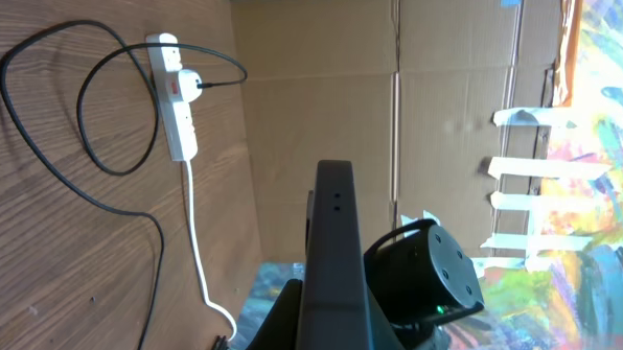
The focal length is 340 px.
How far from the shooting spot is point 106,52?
0.437 m

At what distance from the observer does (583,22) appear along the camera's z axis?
84.2cm

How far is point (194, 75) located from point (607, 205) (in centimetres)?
116.5

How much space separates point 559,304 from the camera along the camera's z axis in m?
1.096

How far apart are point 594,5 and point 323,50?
68.3cm

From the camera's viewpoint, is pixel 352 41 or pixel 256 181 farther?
pixel 256 181

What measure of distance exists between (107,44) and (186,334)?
494 mm

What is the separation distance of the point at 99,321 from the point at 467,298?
1.364 feet

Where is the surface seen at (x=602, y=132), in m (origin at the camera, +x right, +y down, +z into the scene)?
(0.800, -0.118, 0.914)

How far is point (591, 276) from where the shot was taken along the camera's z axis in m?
1.050

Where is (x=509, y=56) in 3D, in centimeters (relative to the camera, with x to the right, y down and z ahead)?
(52.0, -31.0, 87.9)

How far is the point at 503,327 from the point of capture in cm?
115.0

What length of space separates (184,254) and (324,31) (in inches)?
25.92

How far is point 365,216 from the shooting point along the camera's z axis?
1.067m

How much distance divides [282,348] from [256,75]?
3.165 ft

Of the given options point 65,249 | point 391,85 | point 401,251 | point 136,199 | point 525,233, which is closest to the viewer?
point 401,251

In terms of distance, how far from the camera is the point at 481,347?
1186 mm

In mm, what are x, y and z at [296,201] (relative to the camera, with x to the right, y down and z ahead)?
(-47, 82, 1071)

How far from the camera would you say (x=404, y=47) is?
2.949ft

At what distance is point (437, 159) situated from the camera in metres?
0.984

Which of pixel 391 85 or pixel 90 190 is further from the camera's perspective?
pixel 391 85

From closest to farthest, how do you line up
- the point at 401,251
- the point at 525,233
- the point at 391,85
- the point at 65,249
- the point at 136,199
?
the point at 401,251 → the point at 65,249 → the point at 136,199 → the point at 391,85 → the point at 525,233
